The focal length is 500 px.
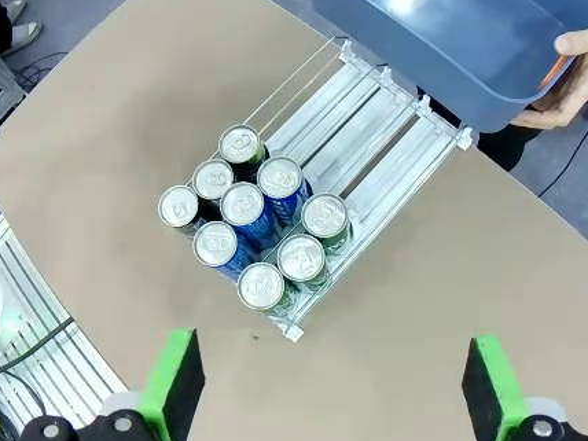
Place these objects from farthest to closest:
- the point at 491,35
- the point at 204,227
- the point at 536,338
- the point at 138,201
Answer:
the point at 138,201
the point at 536,338
the point at 204,227
the point at 491,35

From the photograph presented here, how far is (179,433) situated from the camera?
0.381 ft

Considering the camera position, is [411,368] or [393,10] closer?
[393,10]

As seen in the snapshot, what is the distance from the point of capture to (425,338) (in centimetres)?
62.1

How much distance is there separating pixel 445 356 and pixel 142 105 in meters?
0.605

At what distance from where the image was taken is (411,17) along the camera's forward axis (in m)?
0.496

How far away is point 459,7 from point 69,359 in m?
0.842

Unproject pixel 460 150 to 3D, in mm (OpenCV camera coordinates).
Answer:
(240, -100, 680)

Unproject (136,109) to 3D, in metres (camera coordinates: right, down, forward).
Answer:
(-0.262, -0.182, 0.780)

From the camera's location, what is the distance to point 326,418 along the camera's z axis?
61.4cm

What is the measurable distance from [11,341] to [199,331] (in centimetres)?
47.4

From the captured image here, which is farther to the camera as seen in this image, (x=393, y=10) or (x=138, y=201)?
(x=138, y=201)

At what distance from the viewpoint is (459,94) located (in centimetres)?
40.9

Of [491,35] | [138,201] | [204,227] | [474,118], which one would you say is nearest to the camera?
[474,118]

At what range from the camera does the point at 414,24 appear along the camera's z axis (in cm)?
49.3

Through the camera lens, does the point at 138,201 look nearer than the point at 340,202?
No

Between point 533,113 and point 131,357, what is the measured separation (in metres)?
0.607

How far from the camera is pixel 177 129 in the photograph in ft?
2.485

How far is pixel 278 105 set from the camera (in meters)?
0.742

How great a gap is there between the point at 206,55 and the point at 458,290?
54.1 centimetres

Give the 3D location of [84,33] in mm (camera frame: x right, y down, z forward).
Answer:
(-932, -810, 1943)

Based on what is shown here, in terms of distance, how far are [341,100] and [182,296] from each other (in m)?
0.368

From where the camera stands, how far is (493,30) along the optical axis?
47.5cm
